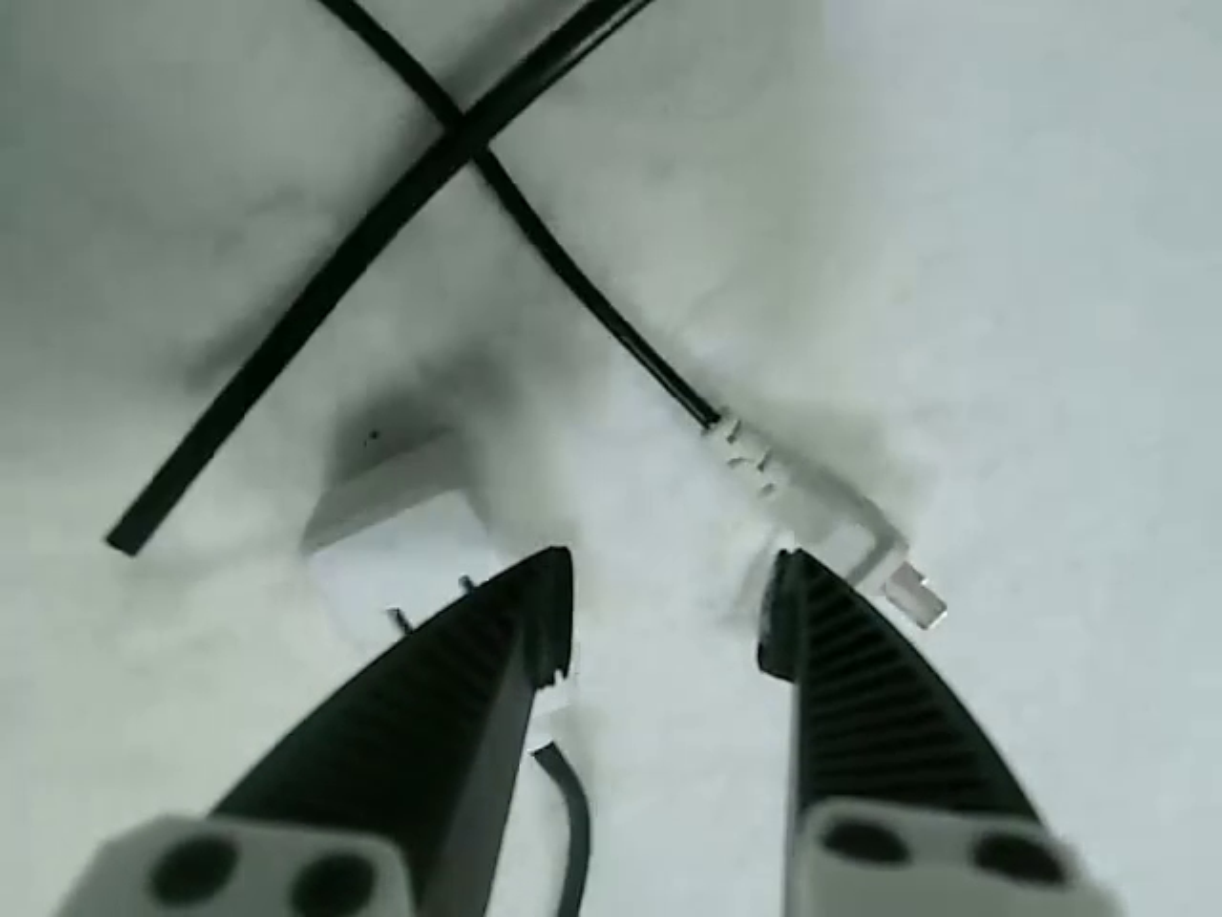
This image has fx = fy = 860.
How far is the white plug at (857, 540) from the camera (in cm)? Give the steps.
Physical span ~ 5.2 cm
Edge pixels: (711, 430), (945, 607)
Span in pixels = sqrt((945 - 711)**2 + (607 - 430)**2) = 293 px
Distance from the camera = focal length * physical span / span in pixels = 860 * 5.2 / 293 = 15.3 cm
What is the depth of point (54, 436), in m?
0.135
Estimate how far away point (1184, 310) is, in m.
0.157
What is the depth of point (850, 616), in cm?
11.3
